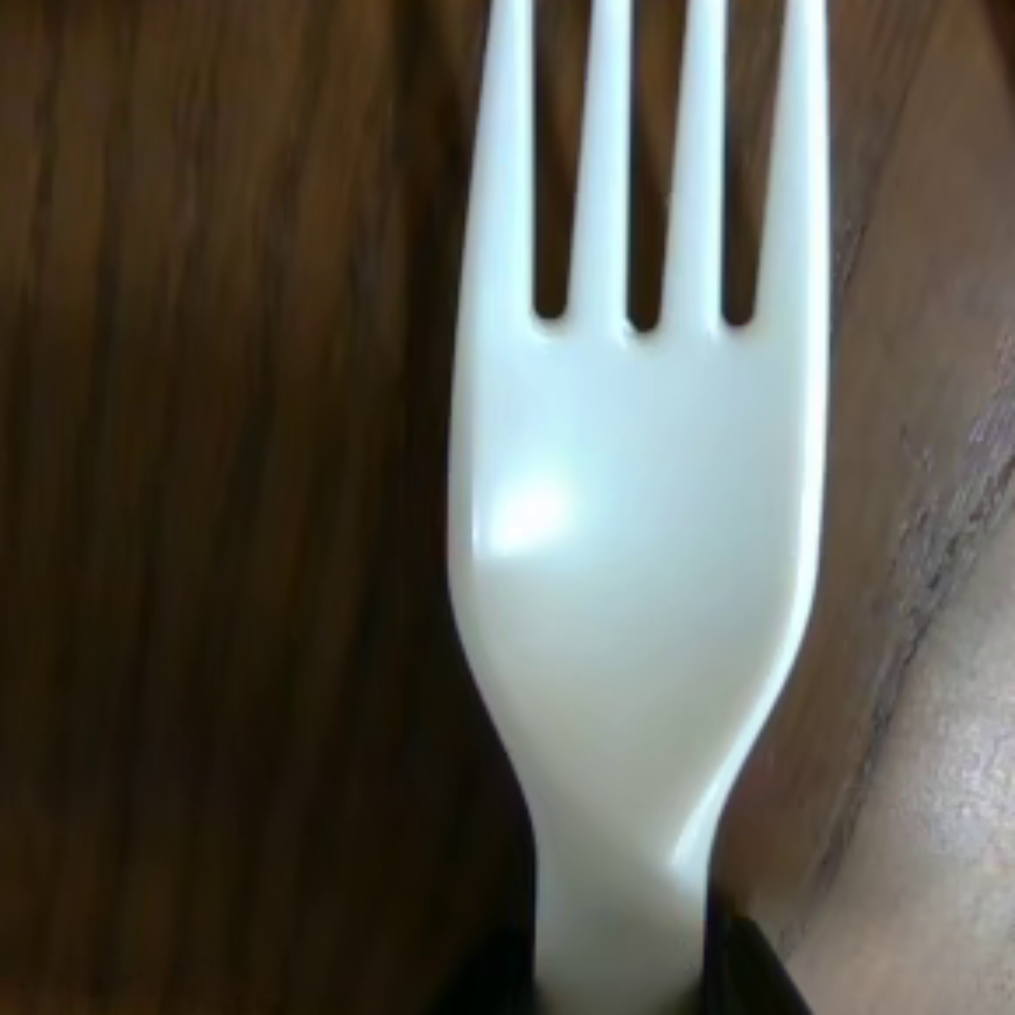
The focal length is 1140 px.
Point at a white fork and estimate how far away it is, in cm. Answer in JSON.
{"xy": [631, 435], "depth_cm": 7.7}
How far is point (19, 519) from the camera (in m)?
0.085
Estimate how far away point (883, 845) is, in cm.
9.2
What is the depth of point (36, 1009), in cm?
10.0
